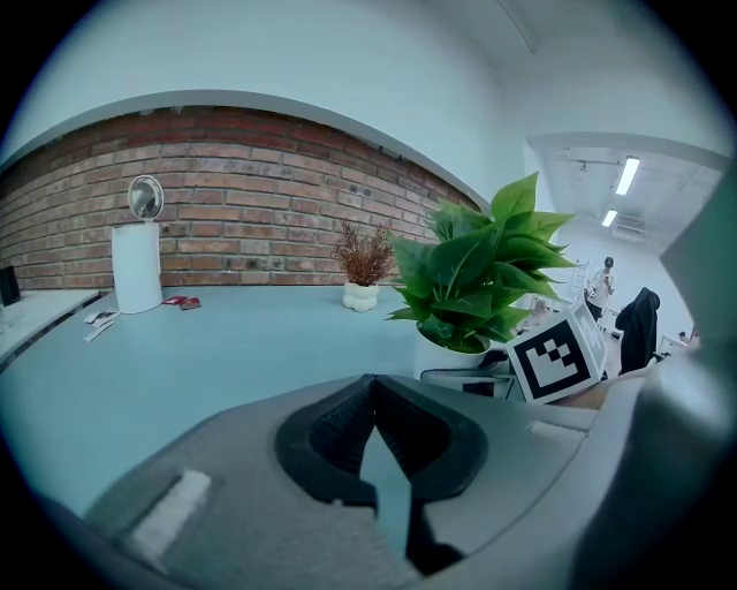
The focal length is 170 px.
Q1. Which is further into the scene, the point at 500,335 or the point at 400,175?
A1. the point at 400,175

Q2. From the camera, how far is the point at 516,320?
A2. 186 millimeters

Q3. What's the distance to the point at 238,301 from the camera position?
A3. 432 millimeters

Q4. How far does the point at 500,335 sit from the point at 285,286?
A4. 667 millimeters

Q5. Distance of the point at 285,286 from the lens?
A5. 631 millimeters

